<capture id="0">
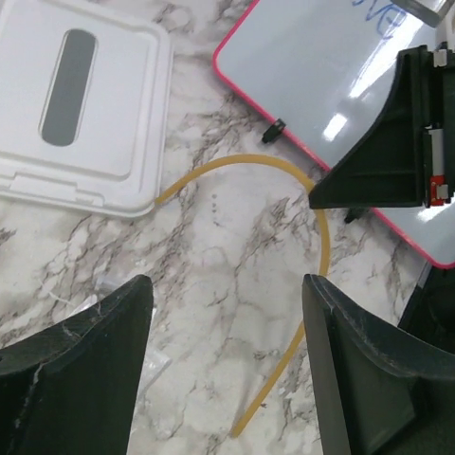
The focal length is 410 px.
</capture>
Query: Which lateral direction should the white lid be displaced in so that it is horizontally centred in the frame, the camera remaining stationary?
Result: right
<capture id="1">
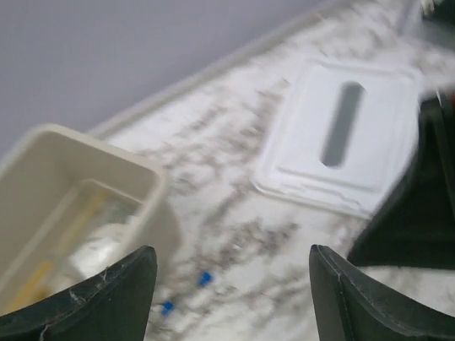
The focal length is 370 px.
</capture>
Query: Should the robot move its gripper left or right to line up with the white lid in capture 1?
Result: right
